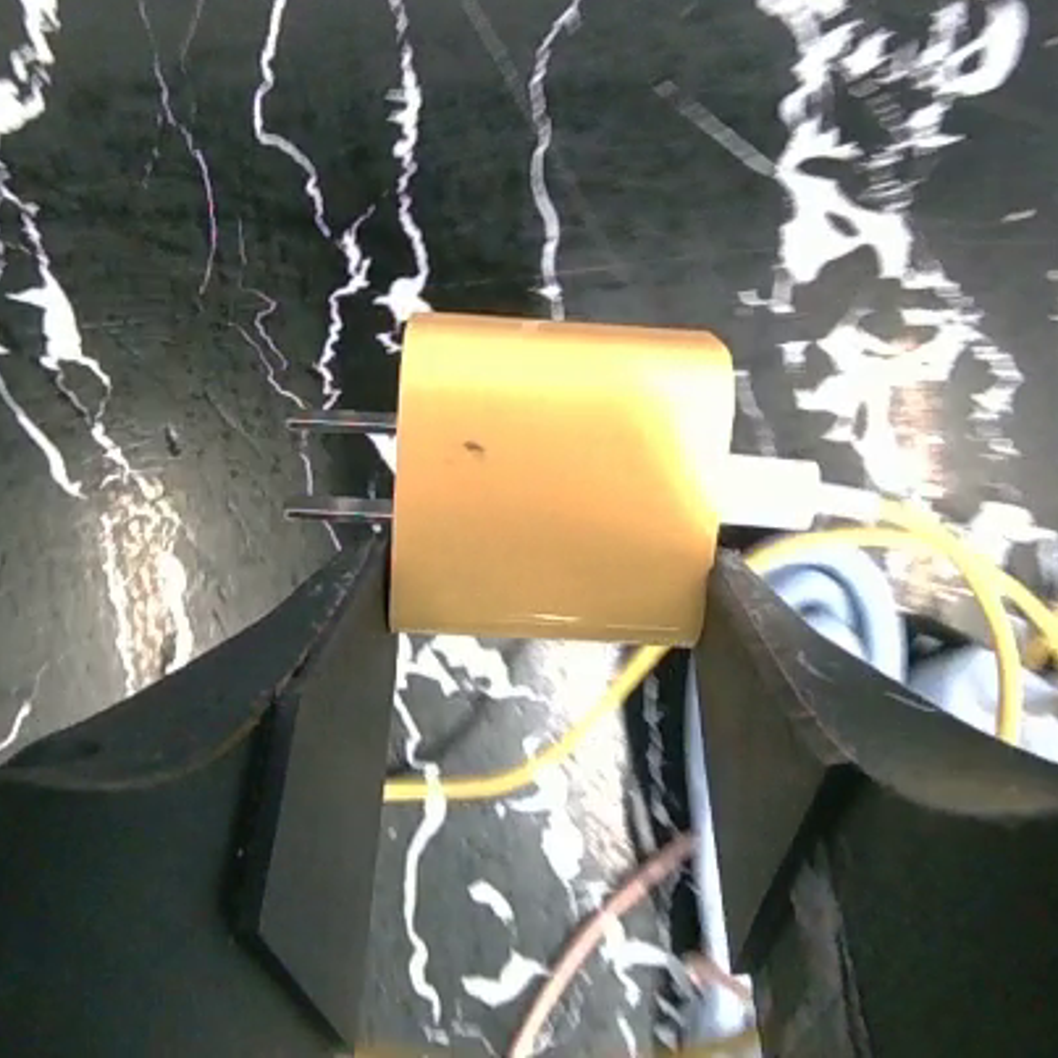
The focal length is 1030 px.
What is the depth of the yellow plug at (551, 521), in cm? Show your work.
True span ≈ 4.1 cm
Opposite edges: (544, 635), (564, 323)
Span in the image = √((564 - 544)² + (635 - 323)²) = 313 px
Depth = focal length × true span / span in the image = 1030 × 4.1 / 313 = 13.5 cm
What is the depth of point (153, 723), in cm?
8.0
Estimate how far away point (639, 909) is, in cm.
23.4
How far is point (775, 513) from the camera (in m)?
0.145
